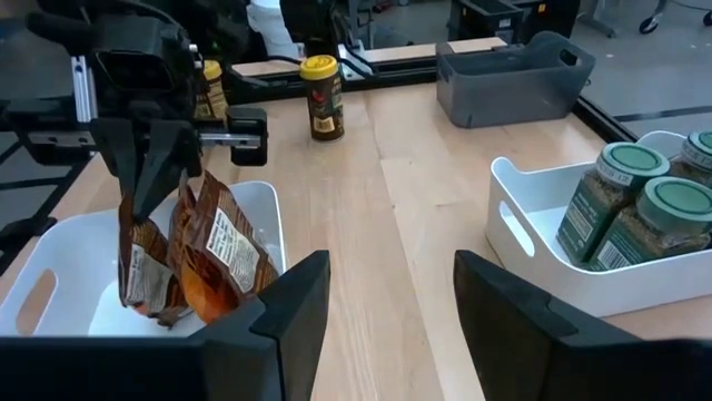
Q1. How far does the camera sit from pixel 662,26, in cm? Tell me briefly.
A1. From where the picture was taken, pixel 662,26 is about 313.8 cm away.

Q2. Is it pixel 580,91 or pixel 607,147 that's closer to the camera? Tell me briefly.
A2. From the camera's viewpoint, the closer of pixel 580,91 and pixel 607,147 is pixel 607,147.

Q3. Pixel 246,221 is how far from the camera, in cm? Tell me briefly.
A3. The depth of pixel 246,221 is 30.1 cm.

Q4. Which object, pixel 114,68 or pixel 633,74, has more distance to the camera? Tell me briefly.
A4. In this photo, of pixel 114,68 and pixel 633,74, the more distant one is pixel 633,74.

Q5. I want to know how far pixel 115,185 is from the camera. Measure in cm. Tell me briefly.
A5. The camera is separated from pixel 115,185 by 47.4 cm.

